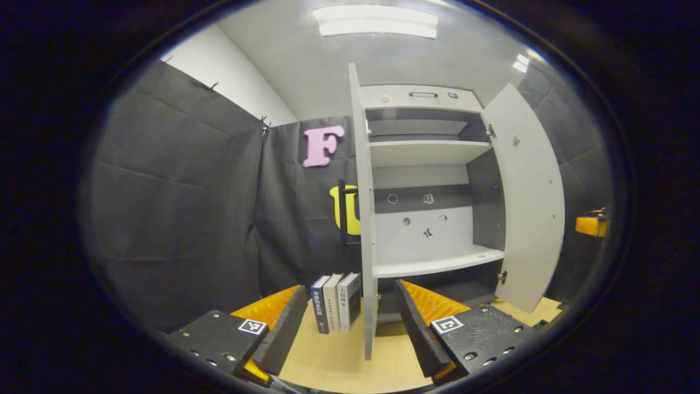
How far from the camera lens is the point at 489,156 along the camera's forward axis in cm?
51.9

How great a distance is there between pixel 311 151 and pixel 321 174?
20.8 centimetres

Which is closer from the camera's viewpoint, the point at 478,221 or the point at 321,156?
the point at 478,221

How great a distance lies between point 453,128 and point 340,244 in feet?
3.20

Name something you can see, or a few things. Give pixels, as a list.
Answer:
- cabinet doors (367, 219)

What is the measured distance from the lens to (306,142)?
1.13 meters

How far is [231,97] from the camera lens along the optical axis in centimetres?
127.3

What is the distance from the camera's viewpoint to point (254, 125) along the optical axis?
1.11 metres

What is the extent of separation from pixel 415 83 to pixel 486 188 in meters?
0.59

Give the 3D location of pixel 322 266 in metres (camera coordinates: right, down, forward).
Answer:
(-0.169, 0.475, 1.030)

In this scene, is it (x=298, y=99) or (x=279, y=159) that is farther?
(x=298, y=99)

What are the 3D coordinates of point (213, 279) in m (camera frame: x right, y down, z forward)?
(-0.764, 0.508, 0.660)

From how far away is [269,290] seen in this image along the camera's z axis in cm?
101.2

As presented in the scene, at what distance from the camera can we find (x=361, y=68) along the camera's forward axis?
1.366ft

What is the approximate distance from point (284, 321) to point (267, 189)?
1099mm

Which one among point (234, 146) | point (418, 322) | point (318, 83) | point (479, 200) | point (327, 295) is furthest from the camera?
point (318, 83)

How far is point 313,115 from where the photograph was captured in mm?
2671

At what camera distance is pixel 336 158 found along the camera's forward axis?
109.5 centimetres
